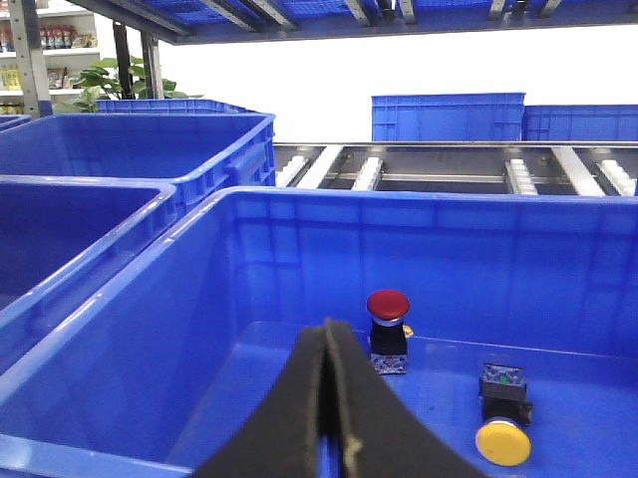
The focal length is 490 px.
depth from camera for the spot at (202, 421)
41.3cm
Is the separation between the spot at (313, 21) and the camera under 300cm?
yep
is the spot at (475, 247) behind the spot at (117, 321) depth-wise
yep
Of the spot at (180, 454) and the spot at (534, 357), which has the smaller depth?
the spot at (180, 454)
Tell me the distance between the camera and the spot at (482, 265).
43.8cm
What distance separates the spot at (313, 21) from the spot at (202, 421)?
118.6cm
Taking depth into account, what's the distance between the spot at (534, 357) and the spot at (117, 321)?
36.0cm
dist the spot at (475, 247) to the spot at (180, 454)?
29.6cm
